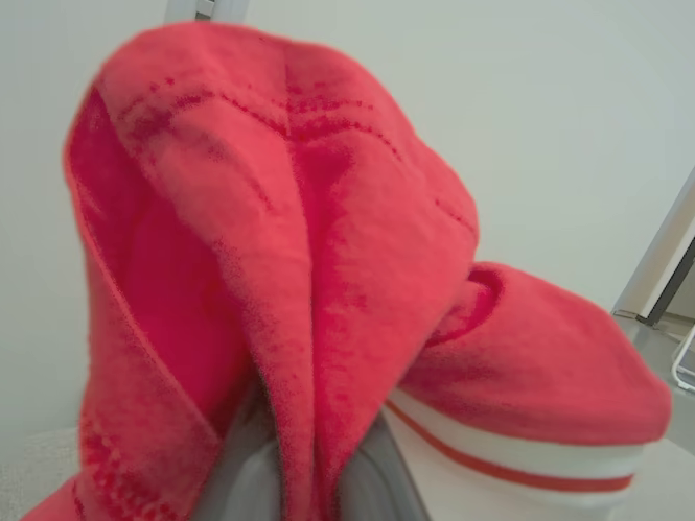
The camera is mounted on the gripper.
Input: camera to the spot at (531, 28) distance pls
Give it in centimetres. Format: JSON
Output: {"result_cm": 79.2}
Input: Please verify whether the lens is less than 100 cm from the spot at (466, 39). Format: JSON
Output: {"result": true}
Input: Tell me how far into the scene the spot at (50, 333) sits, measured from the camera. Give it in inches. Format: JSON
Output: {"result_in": 25.9}
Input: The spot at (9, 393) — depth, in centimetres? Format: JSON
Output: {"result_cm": 66.0}
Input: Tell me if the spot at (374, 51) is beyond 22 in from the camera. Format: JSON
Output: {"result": true}
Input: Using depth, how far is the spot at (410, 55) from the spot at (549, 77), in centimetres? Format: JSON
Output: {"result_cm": 25.2}
